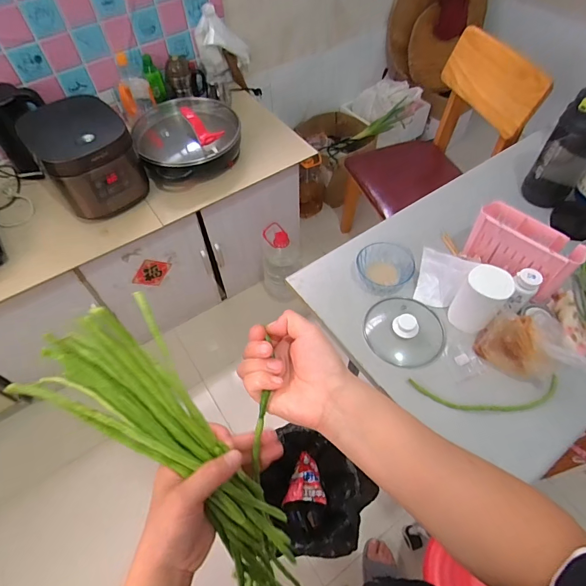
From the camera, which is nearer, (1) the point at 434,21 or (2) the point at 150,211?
(2) the point at 150,211

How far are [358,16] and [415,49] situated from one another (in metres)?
0.424

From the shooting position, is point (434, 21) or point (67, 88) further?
point (434, 21)

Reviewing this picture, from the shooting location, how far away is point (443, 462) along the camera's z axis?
311mm

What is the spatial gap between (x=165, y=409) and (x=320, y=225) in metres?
2.082

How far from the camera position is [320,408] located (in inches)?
12.63

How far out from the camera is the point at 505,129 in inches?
52.23

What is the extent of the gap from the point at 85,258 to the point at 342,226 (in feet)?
4.413

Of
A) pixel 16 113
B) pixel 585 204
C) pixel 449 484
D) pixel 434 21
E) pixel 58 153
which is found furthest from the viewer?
pixel 434 21

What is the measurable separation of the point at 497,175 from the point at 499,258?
1.426 ft

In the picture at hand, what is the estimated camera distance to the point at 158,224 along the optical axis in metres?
1.271

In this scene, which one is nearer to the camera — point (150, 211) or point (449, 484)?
point (449, 484)

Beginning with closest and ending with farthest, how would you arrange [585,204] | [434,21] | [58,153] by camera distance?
[585,204] → [58,153] → [434,21]

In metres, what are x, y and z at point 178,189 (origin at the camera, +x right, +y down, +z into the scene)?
(-0.393, -0.354, 1.305)

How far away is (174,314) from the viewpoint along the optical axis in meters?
1.658

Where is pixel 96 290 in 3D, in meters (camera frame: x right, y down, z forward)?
(-0.694, -0.009, 1.344)

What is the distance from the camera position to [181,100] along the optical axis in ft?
4.710

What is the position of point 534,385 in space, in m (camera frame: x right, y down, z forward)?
(0.461, 0.176, 0.728)

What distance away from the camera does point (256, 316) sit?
1.912 meters

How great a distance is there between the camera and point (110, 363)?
314 millimetres

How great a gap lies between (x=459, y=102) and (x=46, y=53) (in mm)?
1522

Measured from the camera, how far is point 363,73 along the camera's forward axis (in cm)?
213.0

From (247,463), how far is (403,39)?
2456 mm
